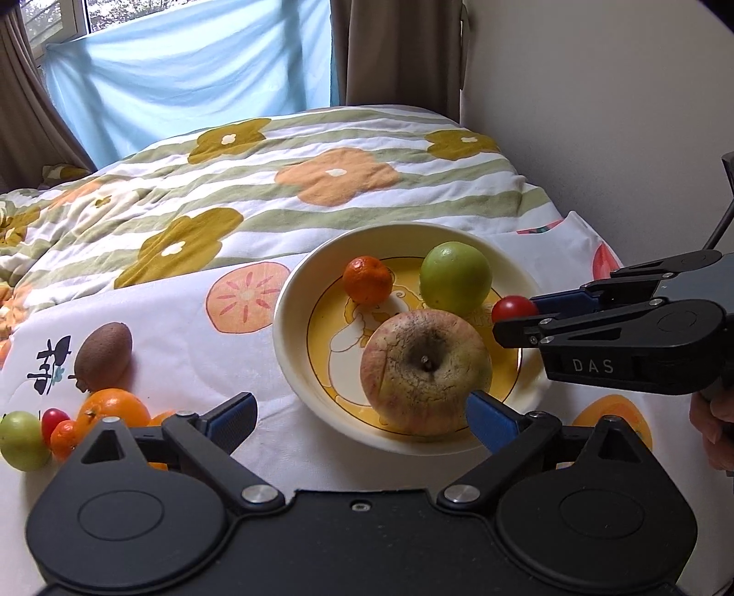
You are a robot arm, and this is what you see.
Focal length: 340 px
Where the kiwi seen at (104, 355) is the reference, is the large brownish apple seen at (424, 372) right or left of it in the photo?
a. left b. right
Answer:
b. right
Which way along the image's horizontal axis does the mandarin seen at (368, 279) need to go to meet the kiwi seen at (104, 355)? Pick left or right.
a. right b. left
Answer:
b. left
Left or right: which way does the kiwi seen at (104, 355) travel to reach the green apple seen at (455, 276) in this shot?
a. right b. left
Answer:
a. right
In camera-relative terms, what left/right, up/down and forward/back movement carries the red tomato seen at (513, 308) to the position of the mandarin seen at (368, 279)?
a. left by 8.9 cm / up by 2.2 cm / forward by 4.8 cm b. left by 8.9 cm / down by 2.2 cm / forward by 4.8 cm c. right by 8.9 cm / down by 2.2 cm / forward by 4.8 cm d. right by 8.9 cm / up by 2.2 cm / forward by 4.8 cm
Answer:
a. left by 8.9 cm / up by 2.2 cm / forward by 4.8 cm
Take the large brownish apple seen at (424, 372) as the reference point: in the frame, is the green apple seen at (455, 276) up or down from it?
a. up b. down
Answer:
a. up
